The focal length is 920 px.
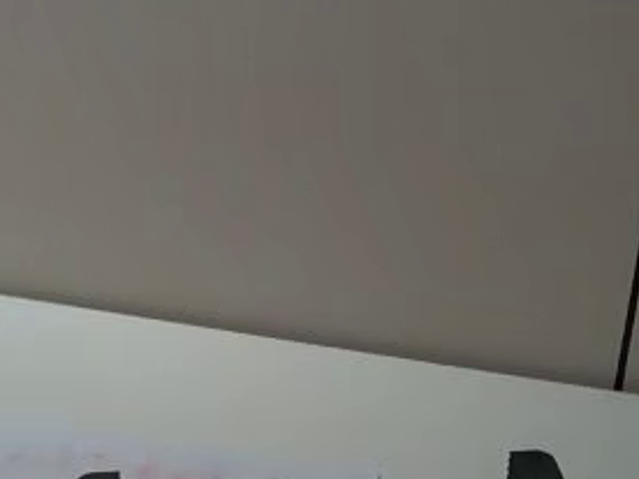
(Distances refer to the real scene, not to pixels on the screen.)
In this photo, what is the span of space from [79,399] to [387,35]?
0.859ft

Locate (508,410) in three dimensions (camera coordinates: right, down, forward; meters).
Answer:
(0.105, 0.096, 0.511)

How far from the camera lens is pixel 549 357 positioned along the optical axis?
540 mm

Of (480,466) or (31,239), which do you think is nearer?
(480,466)

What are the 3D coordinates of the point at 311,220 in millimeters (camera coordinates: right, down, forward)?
(-5, -11, 545)

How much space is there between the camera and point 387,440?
479 millimetres

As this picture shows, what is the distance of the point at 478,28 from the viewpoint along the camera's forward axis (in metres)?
0.481

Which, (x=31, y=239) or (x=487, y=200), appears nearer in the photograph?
(x=487, y=200)

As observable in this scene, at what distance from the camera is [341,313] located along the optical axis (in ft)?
1.847

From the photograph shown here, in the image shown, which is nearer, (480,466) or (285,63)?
(480,466)

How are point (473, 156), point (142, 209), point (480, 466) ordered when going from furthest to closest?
point (142, 209)
point (473, 156)
point (480, 466)

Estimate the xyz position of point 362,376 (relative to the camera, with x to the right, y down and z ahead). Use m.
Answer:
(0.025, 0.081, 0.539)

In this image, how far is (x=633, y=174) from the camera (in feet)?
1.605

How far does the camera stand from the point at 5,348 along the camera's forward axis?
550mm

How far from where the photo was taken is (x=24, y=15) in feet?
1.770

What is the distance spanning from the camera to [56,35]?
1.771ft

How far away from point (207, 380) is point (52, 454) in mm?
104

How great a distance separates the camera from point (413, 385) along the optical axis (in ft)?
1.740

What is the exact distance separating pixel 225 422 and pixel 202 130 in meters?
0.172

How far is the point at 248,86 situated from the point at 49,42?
0.414ft

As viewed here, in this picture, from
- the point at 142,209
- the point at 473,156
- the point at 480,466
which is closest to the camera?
the point at 480,466

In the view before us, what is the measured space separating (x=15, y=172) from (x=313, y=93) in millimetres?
207

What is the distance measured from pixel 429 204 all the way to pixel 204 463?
192 millimetres
